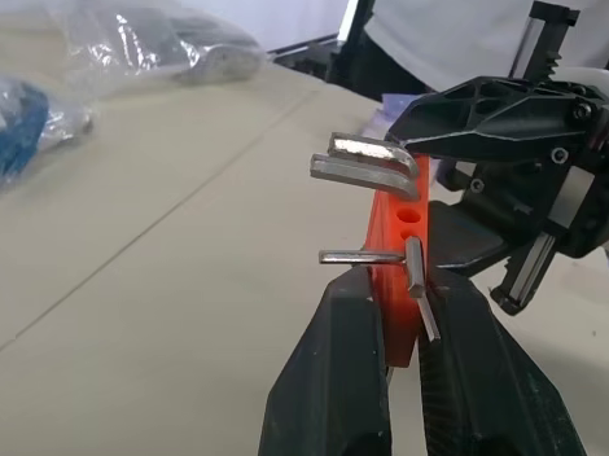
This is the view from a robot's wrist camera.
distance from camera to the surface at x=543, y=390 - 63 millimeters
3D distance between the surface at x=366, y=368 and the surface at x=55, y=87 - 568 millimeters
the surface at x=548, y=242 z-depth - 162 millimeters
true distance the surface at x=417, y=26 to the surface at x=504, y=108 - 738 millimeters
